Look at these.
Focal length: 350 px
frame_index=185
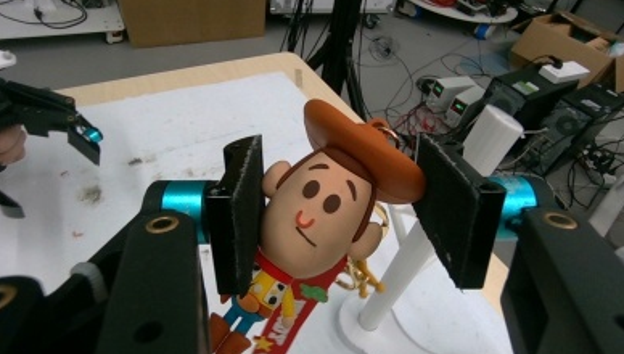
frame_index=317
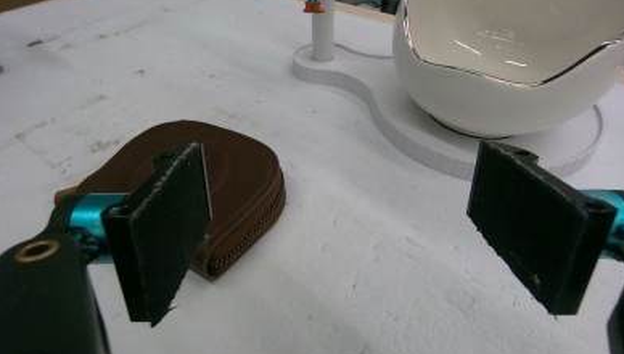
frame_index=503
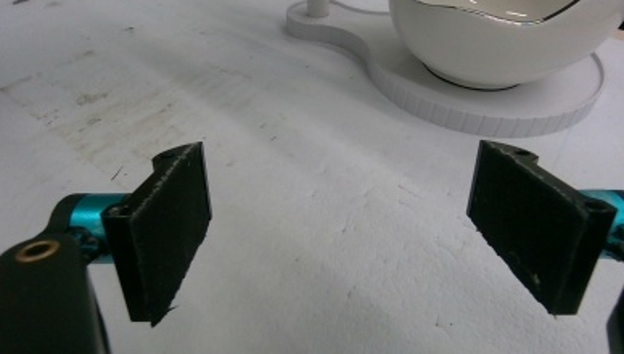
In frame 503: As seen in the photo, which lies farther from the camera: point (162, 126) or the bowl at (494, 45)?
Point (162, 126).
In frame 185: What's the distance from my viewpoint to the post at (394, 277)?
About 0.8 feet.
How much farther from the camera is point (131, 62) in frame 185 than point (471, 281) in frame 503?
5.1 feet.
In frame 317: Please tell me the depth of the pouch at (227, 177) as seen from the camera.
About 0.6 feet.
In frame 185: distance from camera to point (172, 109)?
About 1.7 feet.
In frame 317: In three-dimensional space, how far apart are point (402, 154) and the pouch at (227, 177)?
About 0.4 feet.
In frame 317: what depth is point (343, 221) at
About 0.7 feet.
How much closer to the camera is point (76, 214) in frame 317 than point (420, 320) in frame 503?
0.2 feet.
